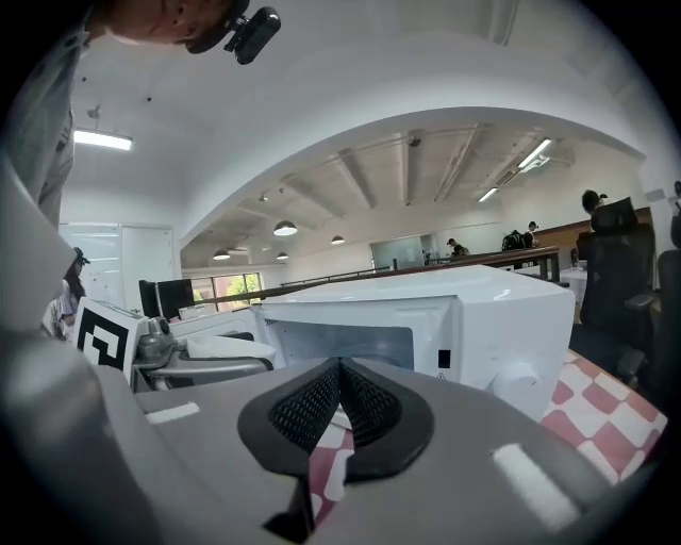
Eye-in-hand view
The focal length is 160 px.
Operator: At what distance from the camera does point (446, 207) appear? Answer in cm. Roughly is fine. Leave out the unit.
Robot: 462
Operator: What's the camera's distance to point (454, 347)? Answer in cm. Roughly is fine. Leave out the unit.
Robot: 12
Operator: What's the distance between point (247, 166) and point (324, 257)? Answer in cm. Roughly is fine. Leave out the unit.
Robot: 434
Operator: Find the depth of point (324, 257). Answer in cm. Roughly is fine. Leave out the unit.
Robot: 568
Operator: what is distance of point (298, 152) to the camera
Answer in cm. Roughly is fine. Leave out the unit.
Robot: 118
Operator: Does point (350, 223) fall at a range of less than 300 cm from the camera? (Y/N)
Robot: N
